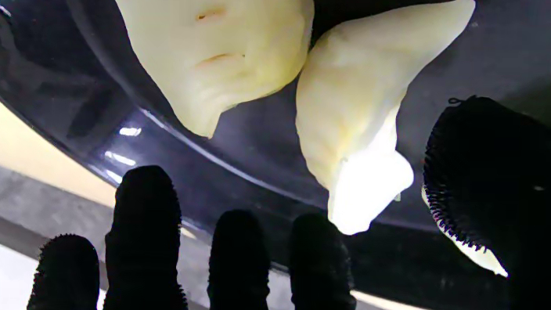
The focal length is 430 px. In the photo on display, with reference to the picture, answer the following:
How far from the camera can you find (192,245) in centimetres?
41.6

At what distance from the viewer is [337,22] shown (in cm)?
10.2

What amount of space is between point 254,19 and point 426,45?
0.03m

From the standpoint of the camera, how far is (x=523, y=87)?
0.10 m

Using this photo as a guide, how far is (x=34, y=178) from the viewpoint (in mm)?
416

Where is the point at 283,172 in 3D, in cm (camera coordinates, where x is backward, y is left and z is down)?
(-19.2, -0.3, 0.8)

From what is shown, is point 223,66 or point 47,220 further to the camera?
point 47,220

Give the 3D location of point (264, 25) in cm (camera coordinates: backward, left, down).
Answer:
(-8.7, 0.2, -2.6)

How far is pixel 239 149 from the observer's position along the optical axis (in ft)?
0.61

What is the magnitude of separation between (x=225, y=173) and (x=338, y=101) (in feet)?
0.37

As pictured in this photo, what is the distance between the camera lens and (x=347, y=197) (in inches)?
4.26

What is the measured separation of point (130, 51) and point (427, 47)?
9.8 centimetres

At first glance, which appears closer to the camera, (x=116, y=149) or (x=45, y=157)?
(x=116, y=149)

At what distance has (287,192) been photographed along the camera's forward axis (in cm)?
20.6

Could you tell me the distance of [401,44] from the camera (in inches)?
3.41

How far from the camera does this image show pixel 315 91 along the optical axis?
0.10 m

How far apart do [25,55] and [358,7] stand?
0.10 metres

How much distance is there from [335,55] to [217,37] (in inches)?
1.09

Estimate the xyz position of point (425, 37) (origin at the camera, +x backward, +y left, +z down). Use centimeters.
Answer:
(-8.5, -2.8, -2.2)

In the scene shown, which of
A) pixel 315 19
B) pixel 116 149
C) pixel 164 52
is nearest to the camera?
pixel 164 52

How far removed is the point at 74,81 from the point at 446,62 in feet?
0.38

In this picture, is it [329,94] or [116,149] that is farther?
[116,149]

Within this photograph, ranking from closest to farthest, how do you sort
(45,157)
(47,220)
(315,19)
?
(315,19) < (45,157) < (47,220)
